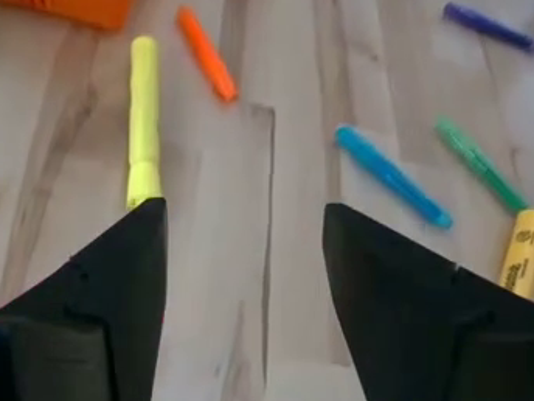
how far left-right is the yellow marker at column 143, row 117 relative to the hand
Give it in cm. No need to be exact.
Left by 5 cm.
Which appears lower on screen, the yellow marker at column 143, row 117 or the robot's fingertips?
The robot's fingertips.
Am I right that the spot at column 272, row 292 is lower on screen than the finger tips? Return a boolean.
True.
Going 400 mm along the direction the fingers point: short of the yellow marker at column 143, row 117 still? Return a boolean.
False
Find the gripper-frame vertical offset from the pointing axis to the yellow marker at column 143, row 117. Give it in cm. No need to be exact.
Down by 3 cm.
